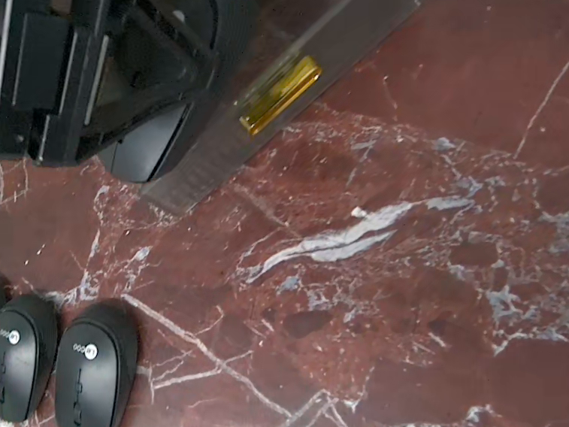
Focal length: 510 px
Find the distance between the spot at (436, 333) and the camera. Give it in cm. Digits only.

31.7

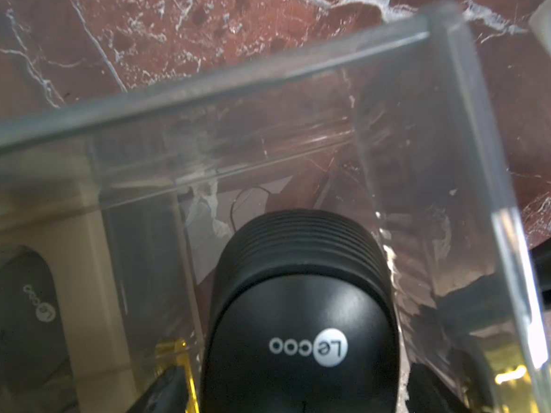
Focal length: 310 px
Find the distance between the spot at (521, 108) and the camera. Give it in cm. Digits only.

18.1

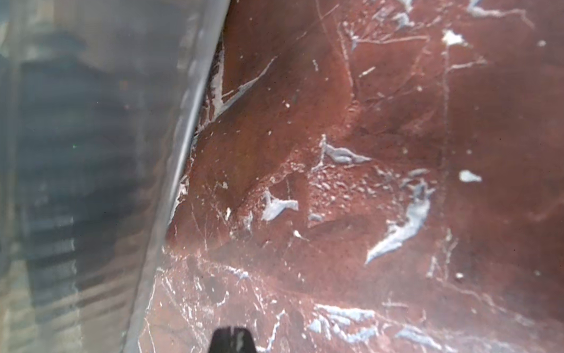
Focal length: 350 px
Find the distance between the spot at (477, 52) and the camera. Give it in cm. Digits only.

11.4

